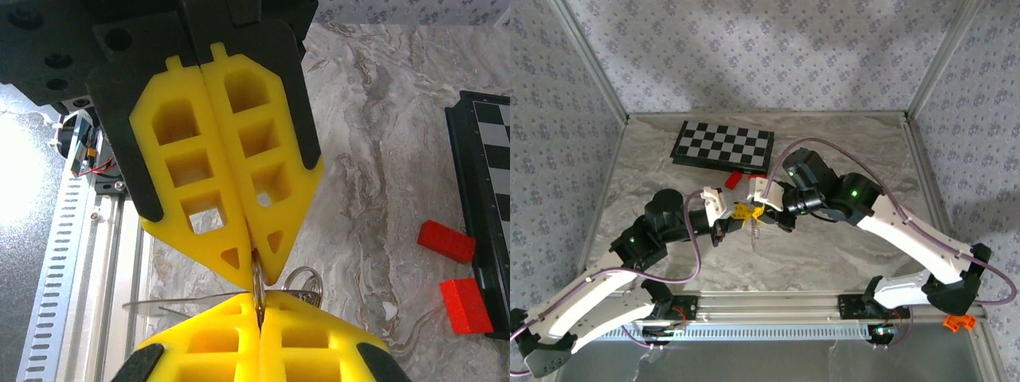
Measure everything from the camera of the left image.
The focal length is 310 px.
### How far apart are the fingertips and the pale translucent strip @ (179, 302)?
0.304 m

